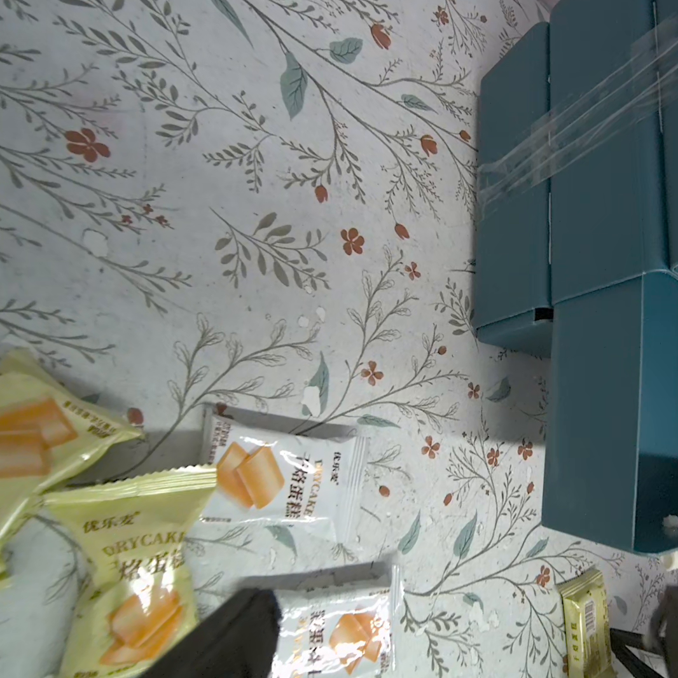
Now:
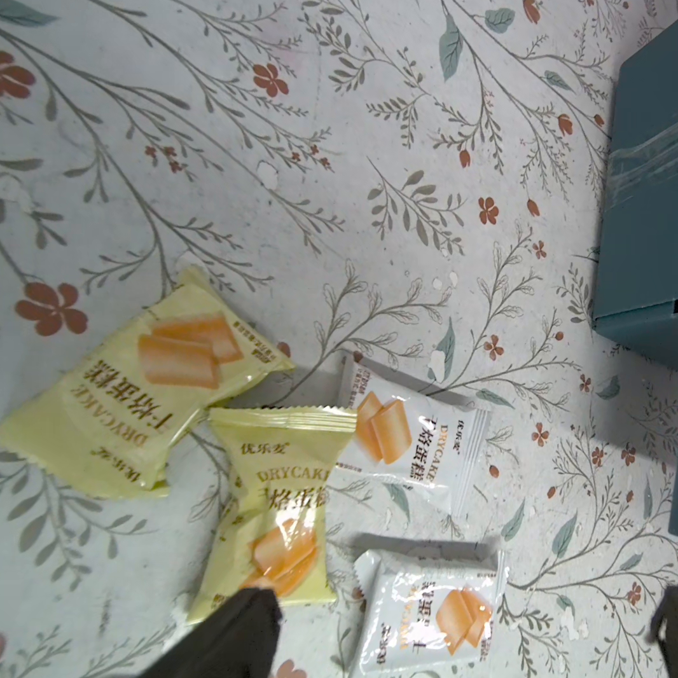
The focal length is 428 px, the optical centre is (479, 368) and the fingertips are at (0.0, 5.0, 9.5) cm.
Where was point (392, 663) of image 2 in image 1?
out of view
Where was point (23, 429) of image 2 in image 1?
out of view
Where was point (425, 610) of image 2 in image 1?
[317, 639]
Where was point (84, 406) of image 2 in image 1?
out of view
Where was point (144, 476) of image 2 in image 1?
out of view
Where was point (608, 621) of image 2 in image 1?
[518, 607]
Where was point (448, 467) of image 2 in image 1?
[327, 499]
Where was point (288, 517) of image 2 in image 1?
[145, 584]
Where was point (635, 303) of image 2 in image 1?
[505, 313]
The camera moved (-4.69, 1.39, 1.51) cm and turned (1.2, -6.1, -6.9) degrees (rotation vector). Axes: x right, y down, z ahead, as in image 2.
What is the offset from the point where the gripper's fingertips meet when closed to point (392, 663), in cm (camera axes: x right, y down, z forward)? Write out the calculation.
Match in image 1: out of view, so can't triangulate
Estimated depth ≈ 19.3 cm
Right of the camera ≈ -3.9 cm
Down from the camera ≈ 12.5 cm
Offset = (right, down, depth) - fingertips = (-3.9, 12.5, 19.3) - (0.0, 5.0, 9.5) = (-3.9, 7.5, 9.8) cm
Between the fingers? no
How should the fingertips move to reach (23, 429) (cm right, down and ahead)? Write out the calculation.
Match in image 1: out of view, so can't triangulate
Estimated depth ≈ 13.7 cm
Right of the camera = (x - centre x) * depth / focal length = (23 - 479) * 13.7 / 428 = -14.6 cm
Down from the camera = (y - centre y) * depth / focal length = (429 - 368) * 13.7 / 428 = 2.0 cm
Offset = (right, down, depth) - fingertips = (-14.6, 2.0, 13.7) - (0.0, 5.0, 9.5) = (-14.6, -3.0, 4.2) cm
Between the fingers? no
